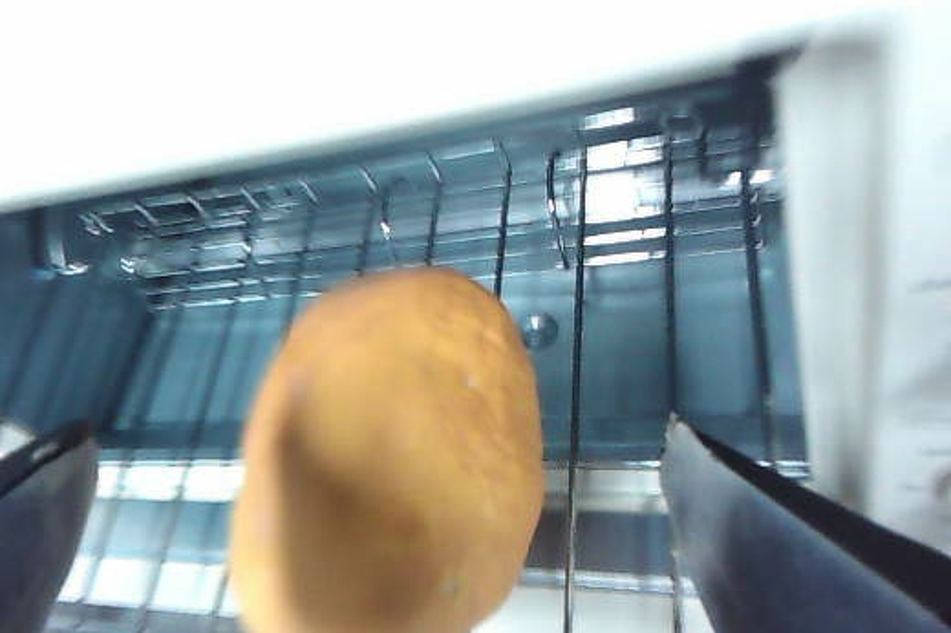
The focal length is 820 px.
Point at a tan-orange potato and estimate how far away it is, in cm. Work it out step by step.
Pixel: (388, 507)
Edge pixels: (245, 479), (542, 479)
Size in the image = 542 - 245 = 297 px
Real size ≈ 5.4 cm
Distance from the camera = focal length × real size / size in the image = 820 × 5.4 / 297 = 14.9 cm
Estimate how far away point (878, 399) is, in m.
0.15
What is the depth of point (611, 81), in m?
0.10
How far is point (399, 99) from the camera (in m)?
0.11
